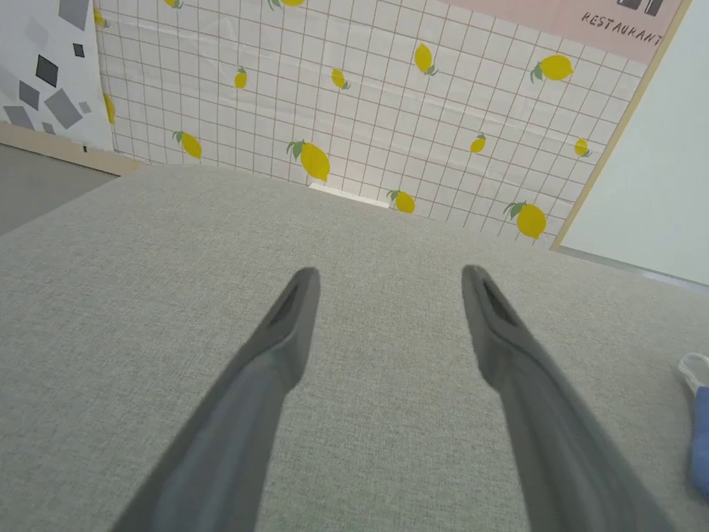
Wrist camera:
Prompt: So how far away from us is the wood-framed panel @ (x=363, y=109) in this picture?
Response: 87.2 centimetres

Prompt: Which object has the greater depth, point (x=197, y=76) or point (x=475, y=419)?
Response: point (x=197, y=76)

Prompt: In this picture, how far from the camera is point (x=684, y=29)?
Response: 77.5 centimetres

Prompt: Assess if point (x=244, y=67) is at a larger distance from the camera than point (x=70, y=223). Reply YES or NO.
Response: YES

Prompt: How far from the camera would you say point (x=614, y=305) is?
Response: 36.5 centimetres

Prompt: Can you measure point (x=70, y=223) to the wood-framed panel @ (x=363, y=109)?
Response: 69.0 centimetres

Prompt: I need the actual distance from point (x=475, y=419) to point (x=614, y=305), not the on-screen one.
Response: 24.1 centimetres

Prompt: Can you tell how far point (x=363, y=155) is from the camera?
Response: 93.7 centimetres

